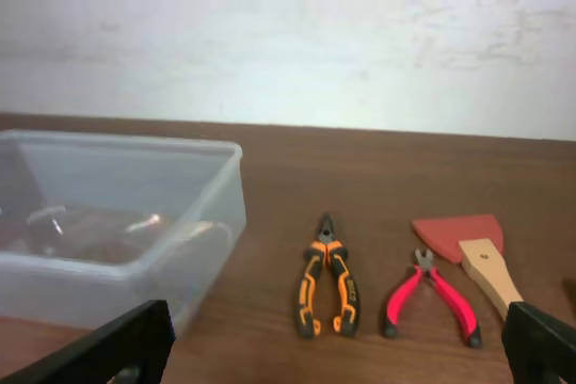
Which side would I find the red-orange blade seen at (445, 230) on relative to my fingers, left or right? right
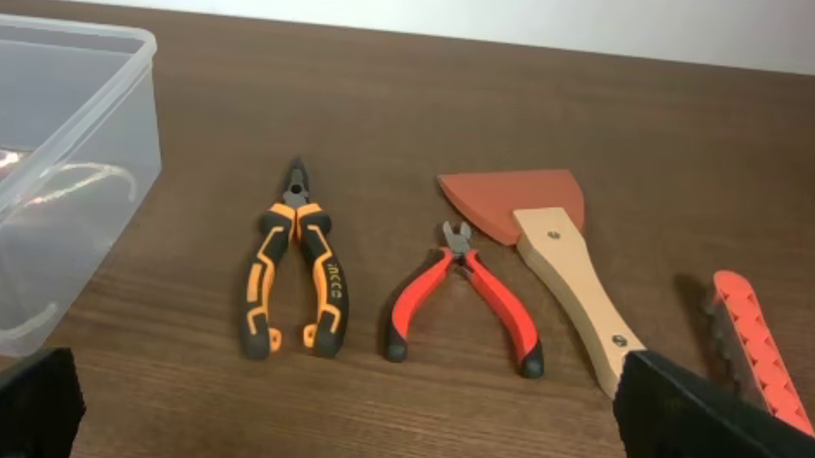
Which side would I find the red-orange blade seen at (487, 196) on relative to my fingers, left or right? right
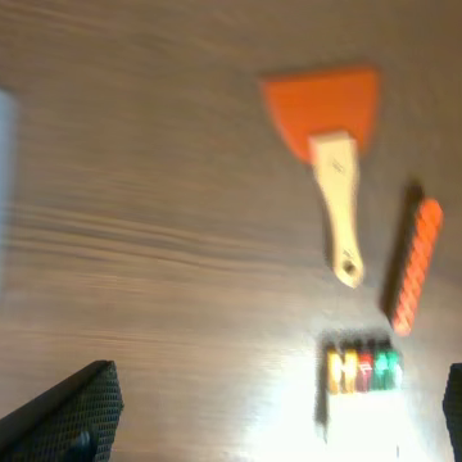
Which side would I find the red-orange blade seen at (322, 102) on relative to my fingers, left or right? right
